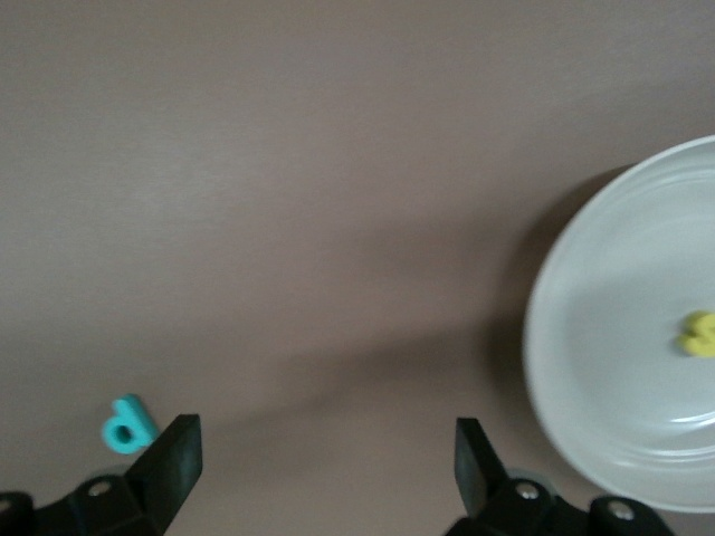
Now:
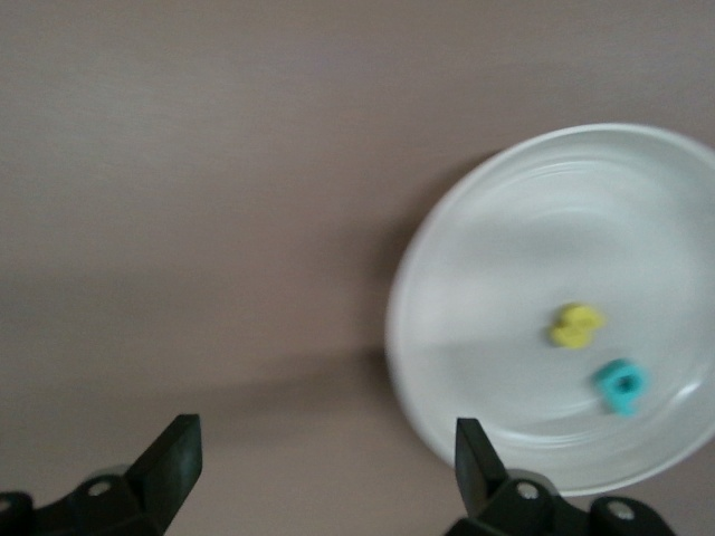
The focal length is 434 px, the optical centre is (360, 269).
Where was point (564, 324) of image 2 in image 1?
[695, 333]
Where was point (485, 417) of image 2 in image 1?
[625, 435]
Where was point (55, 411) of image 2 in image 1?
[207, 480]
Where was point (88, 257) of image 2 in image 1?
[225, 333]
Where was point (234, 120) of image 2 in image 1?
[346, 187]
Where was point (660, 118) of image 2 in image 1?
out of view
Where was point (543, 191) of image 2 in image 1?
[654, 207]
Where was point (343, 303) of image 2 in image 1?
[468, 342]
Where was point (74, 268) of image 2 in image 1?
[213, 345]
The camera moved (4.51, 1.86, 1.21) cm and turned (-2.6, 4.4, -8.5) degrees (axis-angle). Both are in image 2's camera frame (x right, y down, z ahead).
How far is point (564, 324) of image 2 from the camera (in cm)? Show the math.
Same point in image 1: (695, 333)
Lens distortion: small
Without the rotation = (695, 333) rotated by (2.6, -4.4, 8.5) degrees = (632, 354)
Shift in x = 632 - 564 = 68 px
Pixels from centre = 632 - 360 = 272 px
Depth = (focal length × move right - pixels from centre × move ahead) / shift = (434 × 4.51 - 272 × 1.21) / 68 = (1957.34 - 329.12) / 68 = 1628.22 / 68 = 23.9 cm
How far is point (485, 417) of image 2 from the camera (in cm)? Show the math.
Same point in image 1: (625, 435)
Lens distortion: small
Without the rotation = (625, 435) rotated by (2.6, -4.4, 8.5) degrees = (553, 439)
Shift in x = 553 - 485 = 68 px
Pixels from centre = 553 - 360 = 193 px
Depth = (focal length × move right - pixels from centre × move ahead) / shift = (434 × 4.51 - 193 × 1.21) / 68 = (1957.34 - 233.53) / 68 = 1723.81 / 68 = 25.4 cm
